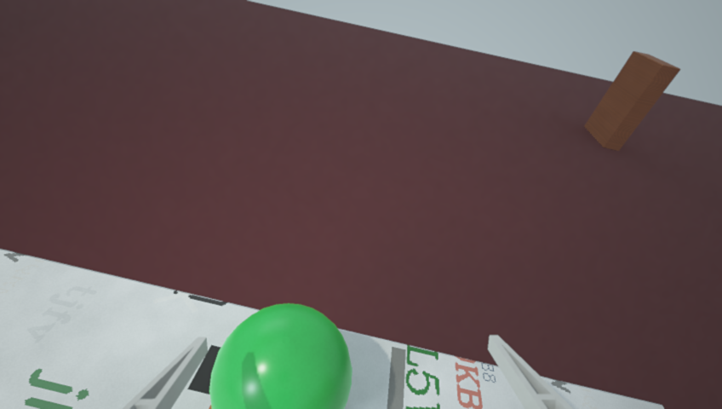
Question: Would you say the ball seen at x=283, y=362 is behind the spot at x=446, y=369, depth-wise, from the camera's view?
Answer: No

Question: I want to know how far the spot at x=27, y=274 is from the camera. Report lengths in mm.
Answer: About 212 millimeters

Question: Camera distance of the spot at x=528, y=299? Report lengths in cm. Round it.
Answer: About 107 centimeters

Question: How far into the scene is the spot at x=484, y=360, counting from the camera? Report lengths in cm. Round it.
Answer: About 88 centimeters

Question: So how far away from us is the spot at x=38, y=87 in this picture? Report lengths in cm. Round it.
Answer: About 158 centimeters

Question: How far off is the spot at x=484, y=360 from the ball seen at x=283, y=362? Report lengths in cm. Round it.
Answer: About 90 centimeters

